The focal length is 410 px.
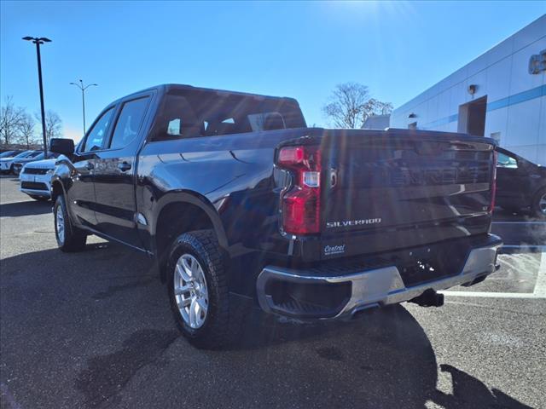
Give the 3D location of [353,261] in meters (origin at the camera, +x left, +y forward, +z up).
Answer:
(-0.47, 2.37, -0.33)

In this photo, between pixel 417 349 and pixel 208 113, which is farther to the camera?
pixel 208 113

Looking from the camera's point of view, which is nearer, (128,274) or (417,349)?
(417,349)

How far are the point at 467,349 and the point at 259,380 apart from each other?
154cm

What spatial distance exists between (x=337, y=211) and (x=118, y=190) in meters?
2.61

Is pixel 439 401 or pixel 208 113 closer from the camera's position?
pixel 439 401

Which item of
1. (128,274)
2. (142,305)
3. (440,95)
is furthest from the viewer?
(440,95)

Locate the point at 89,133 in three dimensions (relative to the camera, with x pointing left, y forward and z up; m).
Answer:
(2.35, 5.22, 0.91)

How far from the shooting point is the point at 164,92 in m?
3.87

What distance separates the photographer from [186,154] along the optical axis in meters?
3.06

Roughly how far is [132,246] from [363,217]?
259cm

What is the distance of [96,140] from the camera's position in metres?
4.93

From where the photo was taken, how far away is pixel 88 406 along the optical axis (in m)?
2.36

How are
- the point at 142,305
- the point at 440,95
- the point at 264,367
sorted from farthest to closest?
the point at 440,95 → the point at 142,305 → the point at 264,367

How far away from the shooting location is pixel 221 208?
103 inches

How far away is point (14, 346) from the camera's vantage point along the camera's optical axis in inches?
123

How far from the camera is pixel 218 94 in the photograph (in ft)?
14.3

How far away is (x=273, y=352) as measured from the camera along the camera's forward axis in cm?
297

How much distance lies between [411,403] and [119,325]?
2.38 m

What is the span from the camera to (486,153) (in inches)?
125

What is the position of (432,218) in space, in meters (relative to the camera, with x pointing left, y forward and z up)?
(-1.08, 2.78, -0.10)

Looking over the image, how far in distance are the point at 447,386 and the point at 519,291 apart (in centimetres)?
221

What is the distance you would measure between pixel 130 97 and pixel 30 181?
354 inches
